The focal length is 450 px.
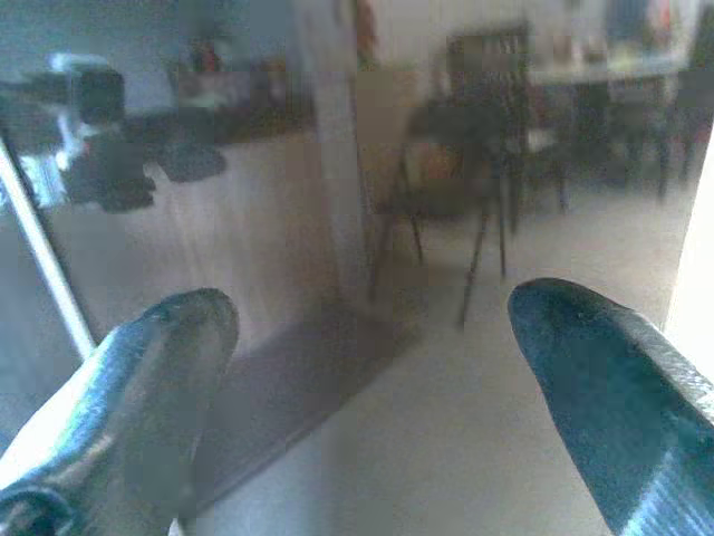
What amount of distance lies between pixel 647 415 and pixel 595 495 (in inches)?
0.85

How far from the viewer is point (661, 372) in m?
0.062

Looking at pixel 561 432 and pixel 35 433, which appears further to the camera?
pixel 561 432

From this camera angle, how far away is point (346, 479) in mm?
913

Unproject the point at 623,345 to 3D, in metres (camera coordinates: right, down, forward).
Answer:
(0.040, 0.013, 0.069)

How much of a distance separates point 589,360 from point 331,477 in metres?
0.928

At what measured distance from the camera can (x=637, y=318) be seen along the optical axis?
77mm

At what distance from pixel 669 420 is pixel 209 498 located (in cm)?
93.7

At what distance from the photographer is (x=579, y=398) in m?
0.075

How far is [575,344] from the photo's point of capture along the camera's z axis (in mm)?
76

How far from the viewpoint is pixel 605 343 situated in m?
0.071

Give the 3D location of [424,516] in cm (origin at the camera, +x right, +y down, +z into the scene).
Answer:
(13.7, 54.4, 96.1)

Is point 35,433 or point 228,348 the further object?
point 228,348

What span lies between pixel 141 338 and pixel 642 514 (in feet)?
0.264

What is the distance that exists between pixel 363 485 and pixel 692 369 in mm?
969

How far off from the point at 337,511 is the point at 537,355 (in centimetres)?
98.7

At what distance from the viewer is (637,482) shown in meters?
0.064

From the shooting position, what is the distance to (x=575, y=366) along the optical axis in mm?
76

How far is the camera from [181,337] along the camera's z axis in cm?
7.7

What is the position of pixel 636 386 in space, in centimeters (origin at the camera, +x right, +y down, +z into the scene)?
(3.9, 1.7, 6.3)
